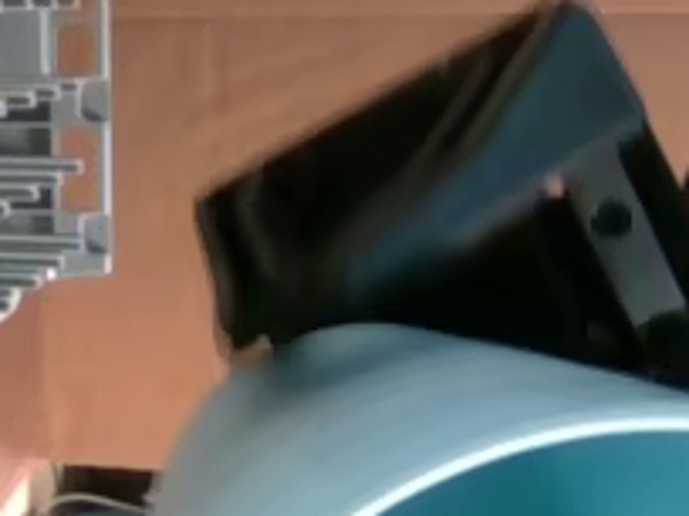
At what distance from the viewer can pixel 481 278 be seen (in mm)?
190

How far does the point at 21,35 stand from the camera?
756mm

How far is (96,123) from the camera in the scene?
2.593 ft

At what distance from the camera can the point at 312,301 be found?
6.24 inches

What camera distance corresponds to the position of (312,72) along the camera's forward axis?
909mm

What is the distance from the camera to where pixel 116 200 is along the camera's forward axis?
0.933 m

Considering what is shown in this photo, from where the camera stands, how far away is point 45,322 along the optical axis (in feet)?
3.151

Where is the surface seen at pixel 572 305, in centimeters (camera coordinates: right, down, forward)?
(3.6, 0.8, 19.4)

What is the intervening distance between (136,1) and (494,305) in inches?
29.96

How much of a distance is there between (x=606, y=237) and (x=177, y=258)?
778 millimetres

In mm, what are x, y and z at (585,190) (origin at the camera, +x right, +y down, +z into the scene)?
(37, -10, 187)

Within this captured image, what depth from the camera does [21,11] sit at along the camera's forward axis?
2.463 ft

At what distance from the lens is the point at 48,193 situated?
768mm

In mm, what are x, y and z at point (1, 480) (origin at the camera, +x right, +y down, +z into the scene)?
(-283, 184, 866)
